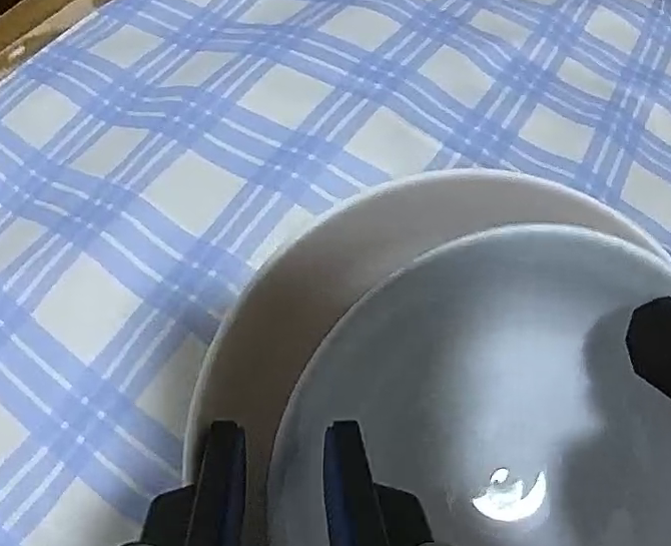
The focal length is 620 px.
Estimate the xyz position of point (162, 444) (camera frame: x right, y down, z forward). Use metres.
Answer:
(-0.050, 0.050, 0.172)

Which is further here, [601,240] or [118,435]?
[118,435]

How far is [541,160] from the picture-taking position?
238mm

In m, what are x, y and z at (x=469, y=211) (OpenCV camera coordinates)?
(0.030, -0.014, 0.135)

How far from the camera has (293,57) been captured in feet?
0.844

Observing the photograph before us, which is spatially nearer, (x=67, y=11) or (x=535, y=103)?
(x=535, y=103)

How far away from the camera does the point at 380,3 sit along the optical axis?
0.935 ft

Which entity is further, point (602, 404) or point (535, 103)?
point (535, 103)

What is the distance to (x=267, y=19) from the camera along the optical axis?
279 mm

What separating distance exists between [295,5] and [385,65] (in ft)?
0.218

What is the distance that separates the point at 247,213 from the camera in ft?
0.699

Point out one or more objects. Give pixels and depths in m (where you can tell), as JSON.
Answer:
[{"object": "plaid cloth", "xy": [193, 110], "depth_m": 0.242}, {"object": "pale blue-white bowl", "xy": [492, 423], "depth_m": 0.147}, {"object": "larger white bowl", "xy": [293, 314]}]

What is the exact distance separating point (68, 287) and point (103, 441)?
0.057 m

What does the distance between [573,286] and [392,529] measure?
0.255 ft

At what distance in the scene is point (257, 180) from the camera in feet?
0.725

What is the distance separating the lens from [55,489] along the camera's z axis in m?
0.162

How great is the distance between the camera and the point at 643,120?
263 mm

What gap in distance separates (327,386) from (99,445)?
0.282ft
